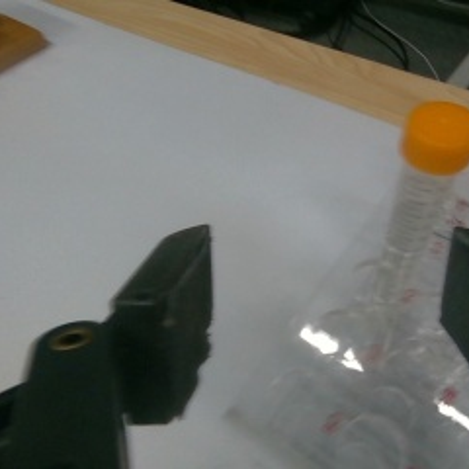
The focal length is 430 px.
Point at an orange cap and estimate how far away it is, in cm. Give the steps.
Pixel: (440, 135)
Opposite edges: (428, 172), (451, 104)
Span in the image = sqrt((451 - 428)**2 + (172 - 104)**2) = 72 px
Physical span ~ 2.1 cm
Distance from the camera = focal length * physical span / span in the image = 430 * 2.1 / 72 = 12.5 cm
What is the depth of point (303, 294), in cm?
22.4
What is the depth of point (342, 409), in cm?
12.3
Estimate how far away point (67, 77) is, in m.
0.359
